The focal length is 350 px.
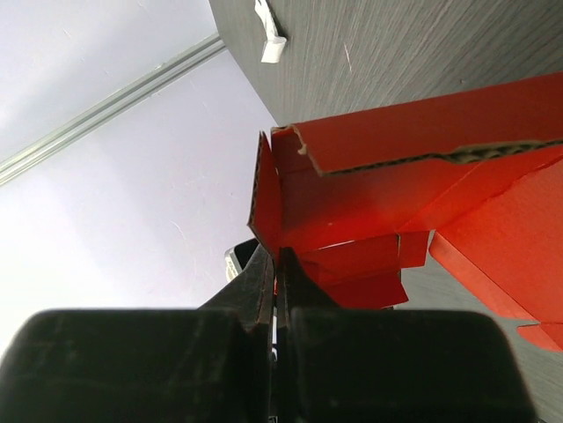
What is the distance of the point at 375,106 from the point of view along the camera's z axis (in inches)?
10.62

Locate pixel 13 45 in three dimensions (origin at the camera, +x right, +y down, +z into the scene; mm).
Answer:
(-388, -238, 492)

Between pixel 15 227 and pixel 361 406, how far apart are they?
0.92 metres

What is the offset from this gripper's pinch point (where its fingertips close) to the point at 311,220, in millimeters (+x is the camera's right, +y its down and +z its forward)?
(16, -14, 5)

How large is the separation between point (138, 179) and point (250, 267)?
0.70m

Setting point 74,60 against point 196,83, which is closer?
point 74,60

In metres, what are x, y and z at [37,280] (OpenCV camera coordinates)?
(-0.531, 0.150, 0.737)

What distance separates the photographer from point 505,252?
169 millimetres

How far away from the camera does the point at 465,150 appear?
0.251 feet

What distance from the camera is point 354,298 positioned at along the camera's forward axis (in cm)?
22.8

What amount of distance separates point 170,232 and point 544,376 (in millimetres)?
654

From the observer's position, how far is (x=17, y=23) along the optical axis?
0.47 meters

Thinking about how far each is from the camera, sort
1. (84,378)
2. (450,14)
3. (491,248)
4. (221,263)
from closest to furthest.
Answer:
(84,378), (450,14), (491,248), (221,263)

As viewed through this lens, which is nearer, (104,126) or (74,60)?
(74,60)

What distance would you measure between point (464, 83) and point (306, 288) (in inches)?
5.51

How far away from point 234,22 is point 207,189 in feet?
1.11

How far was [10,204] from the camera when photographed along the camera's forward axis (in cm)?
74.3

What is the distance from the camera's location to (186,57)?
28.59 inches

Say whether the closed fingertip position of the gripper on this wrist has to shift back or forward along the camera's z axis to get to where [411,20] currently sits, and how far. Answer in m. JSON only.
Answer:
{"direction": "forward", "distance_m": 0.028}

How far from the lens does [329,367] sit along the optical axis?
0.103 ft

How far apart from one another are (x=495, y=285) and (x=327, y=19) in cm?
21.3

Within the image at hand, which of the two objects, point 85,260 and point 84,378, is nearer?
point 84,378

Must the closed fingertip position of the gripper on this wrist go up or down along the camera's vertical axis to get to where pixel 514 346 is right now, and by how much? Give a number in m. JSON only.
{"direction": "down", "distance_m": 0.097}

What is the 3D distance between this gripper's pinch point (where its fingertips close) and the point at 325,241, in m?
0.06

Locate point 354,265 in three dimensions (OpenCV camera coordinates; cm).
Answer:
(4.6, 3.5, 22.4)

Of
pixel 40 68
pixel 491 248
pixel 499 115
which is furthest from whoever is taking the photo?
pixel 40 68

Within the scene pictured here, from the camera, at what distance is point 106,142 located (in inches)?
29.30
